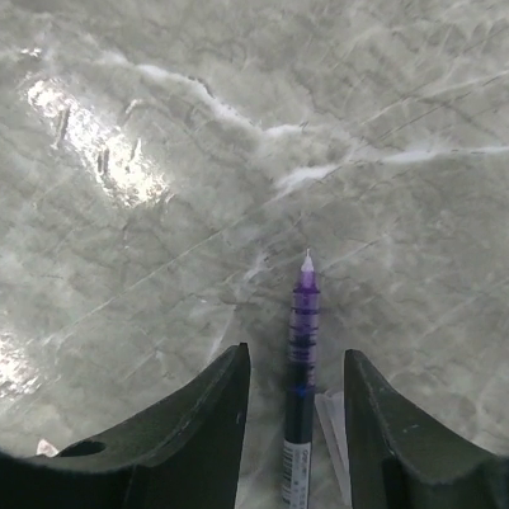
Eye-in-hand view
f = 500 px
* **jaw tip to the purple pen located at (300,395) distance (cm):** 2
